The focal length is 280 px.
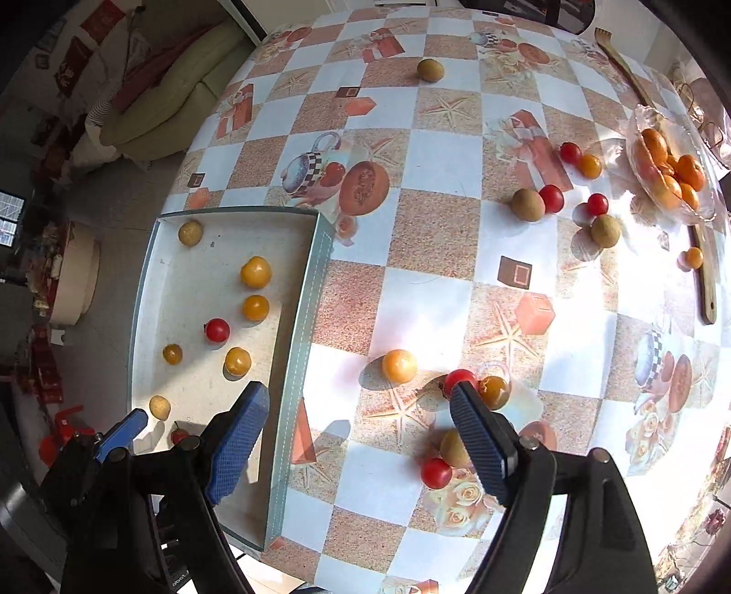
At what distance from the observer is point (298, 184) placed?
23.3 centimetres

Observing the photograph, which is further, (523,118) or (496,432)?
(523,118)

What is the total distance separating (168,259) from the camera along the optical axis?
26.8cm

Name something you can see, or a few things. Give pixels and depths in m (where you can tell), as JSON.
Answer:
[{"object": "wooden back-scratcher", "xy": [706, 283]}, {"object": "tray wall", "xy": [306, 320], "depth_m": 0.194}, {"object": "yellow tomato", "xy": [399, 366], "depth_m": 0.172}, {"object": "red tomato", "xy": [459, 377]}]

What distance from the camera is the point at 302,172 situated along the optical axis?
0.234m

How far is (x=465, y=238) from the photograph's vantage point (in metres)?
0.188

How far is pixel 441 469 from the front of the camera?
0.526ft

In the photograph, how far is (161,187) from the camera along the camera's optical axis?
1169 millimetres

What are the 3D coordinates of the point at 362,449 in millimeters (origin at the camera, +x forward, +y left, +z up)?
(193, -3, -103)

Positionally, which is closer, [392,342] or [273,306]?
[392,342]

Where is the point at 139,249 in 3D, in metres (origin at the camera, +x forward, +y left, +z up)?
(1.164, 1.194, 0.340)

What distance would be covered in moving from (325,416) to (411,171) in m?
0.205

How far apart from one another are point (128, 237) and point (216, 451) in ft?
6.023

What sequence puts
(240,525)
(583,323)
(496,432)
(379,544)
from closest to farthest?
(496,432) → (583,323) → (379,544) → (240,525)

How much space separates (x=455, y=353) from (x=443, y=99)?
232mm

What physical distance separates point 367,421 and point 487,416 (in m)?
0.125

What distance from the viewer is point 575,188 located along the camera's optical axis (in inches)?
6.42

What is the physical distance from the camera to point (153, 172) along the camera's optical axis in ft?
4.040
